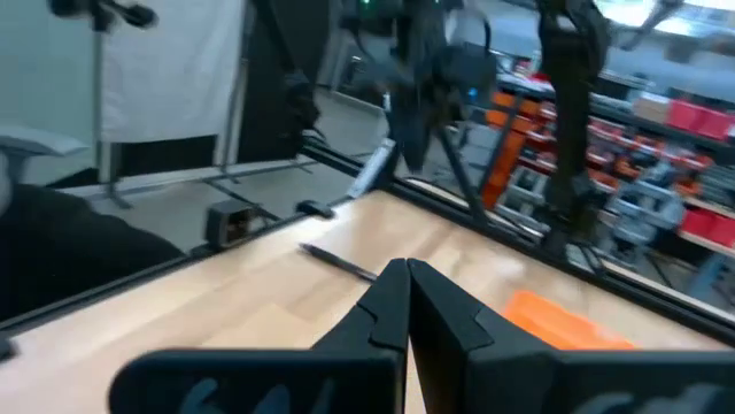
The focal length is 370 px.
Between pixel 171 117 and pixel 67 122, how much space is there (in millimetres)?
535

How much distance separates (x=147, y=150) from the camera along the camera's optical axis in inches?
83.52

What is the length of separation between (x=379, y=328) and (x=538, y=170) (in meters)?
2.49

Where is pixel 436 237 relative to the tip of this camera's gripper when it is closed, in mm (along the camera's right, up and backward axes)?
(107, -30, -538)

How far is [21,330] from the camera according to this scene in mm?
263

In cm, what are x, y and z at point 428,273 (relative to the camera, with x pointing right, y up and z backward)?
(1.5, -1.6, -9.4)

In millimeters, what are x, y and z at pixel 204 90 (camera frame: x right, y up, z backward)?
(-1021, 739, -2302)

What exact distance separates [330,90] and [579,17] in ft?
16.34

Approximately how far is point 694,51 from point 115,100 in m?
4.86

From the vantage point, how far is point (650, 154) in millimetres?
1902

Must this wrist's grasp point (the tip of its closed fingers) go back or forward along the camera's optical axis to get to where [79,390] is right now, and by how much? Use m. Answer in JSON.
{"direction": "forward", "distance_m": 0.129}

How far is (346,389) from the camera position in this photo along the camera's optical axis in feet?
0.12

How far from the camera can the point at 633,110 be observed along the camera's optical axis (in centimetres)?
192.2

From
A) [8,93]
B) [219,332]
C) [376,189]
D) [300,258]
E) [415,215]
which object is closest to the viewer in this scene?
[219,332]

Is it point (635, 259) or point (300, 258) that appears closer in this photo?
point (300, 258)

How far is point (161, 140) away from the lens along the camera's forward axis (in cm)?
218.3

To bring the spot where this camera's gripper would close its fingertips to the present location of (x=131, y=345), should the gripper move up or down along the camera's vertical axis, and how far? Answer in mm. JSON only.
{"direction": "down", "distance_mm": 84}

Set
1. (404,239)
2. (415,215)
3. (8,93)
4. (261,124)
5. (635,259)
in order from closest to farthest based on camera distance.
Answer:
1. (404,239)
2. (415,215)
3. (8,93)
4. (635,259)
5. (261,124)

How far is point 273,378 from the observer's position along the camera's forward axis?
0.04 metres

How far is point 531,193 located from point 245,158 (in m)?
2.10

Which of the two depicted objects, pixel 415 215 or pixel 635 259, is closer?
pixel 415 215

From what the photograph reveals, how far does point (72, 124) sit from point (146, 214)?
52.4 centimetres

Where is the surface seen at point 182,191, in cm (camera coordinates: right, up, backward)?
(-116.1, 11.1, -229.8)

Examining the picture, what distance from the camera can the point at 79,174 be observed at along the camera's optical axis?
186.9 cm

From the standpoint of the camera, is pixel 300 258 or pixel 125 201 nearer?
pixel 300 258

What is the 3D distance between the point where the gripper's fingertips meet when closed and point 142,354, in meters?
0.26

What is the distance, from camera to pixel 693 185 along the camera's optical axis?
6.149ft
